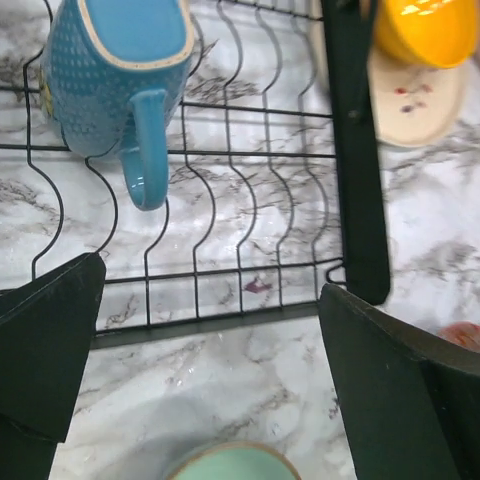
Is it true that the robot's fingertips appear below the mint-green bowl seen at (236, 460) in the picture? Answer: nope
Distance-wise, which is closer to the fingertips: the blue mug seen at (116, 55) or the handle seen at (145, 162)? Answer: the handle
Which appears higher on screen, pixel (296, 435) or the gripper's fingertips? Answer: the gripper's fingertips
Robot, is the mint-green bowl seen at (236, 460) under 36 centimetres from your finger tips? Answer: yep
